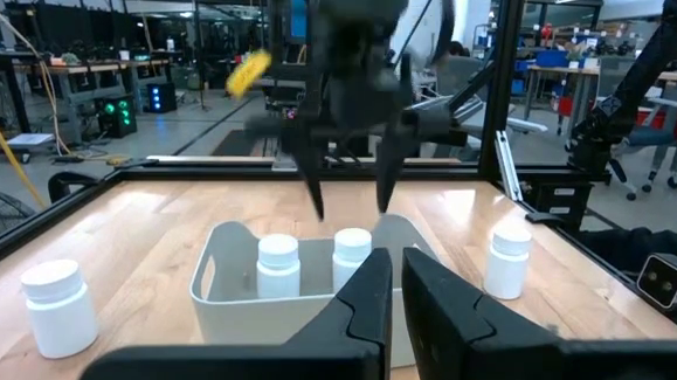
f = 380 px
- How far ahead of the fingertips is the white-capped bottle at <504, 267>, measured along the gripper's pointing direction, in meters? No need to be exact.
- 0.25 m
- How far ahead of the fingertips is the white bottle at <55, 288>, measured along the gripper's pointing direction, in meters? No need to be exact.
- 0.15 m
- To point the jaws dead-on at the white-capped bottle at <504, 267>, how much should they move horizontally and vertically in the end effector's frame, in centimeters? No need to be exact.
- 14 cm right, then 15 cm down
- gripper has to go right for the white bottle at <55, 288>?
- no
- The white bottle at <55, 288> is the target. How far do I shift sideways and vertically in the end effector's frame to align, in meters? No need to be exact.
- 0.25 m left, then 0.11 m down
